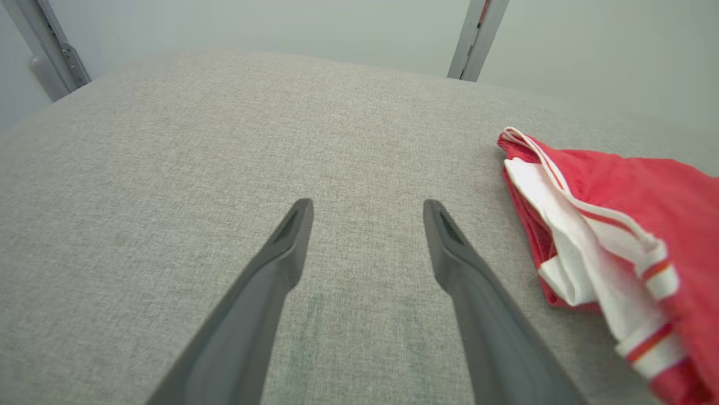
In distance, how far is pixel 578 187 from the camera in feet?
0.602

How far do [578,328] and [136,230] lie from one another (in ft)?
0.837

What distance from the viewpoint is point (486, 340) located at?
0.061 metres

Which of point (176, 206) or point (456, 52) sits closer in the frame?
point (176, 206)

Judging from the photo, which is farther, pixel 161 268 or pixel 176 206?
pixel 176 206

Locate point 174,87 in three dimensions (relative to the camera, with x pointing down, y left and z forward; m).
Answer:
(-0.108, 0.192, 0.275)

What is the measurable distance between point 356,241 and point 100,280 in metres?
0.137

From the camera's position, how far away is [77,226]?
15.3cm

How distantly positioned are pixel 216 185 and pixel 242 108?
0.328 feet

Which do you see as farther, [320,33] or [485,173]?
[320,33]

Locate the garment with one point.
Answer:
(629, 225)

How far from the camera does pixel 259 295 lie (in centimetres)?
6.8

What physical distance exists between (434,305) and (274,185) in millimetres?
126

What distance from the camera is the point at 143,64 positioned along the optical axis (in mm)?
316

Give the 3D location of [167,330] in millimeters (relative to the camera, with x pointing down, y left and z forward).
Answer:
(65, 91, 124)

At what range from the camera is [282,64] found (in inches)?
13.53

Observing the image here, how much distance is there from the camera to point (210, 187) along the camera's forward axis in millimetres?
182

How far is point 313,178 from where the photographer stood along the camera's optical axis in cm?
19.8
